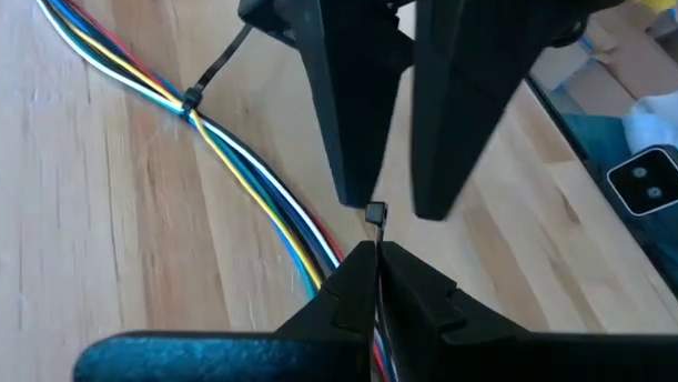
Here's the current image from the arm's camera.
**Question:** Is the separation between the spot at pixel (x=26, y=99) and the camera under 40 cm?
a) No
b) Yes
**Answer:** b)

**Question:** What is the distance between the spot at pixel (x=595, y=90) and the spot at pixel (x=131, y=258), measured point to point?
a) 290 cm
b) 169 cm
**Answer:** a)

**Question:** When you look at this picture and think about how far things are from the camera, which would you say is nearer, the spot at pixel (x=39, y=29) or the spot at pixel (x=131, y=258)?
a) the spot at pixel (x=39, y=29)
b) the spot at pixel (x=131, y=258)
**Answer:** b)

**Question:** How far from the camera would you say the spot at pixel (x=69, y=109) is?
a) 118 cm
b) 17 cm
c) 32 cm
d) 62 cm
**Answer:** b)

**Question:** For this image, determine the depth of the spot at pixel (x=191, y=34).
a) 104 cm
b) 22 cm
c) 224 cm
d) 48 cm
**Answer:** b)

